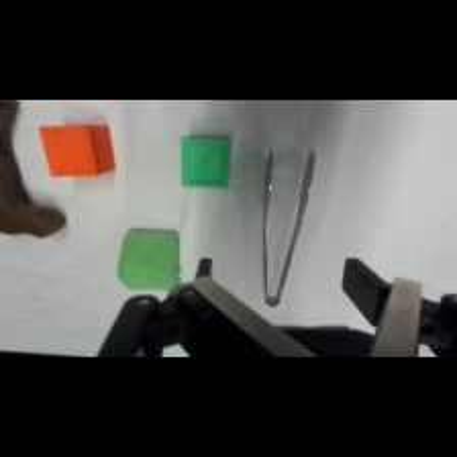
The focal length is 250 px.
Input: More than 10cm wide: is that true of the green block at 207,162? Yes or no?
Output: no
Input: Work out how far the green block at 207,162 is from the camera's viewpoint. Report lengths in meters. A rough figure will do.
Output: 0.28
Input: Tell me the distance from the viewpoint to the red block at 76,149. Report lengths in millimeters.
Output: 280
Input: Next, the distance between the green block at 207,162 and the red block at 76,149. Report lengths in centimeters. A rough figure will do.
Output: 15
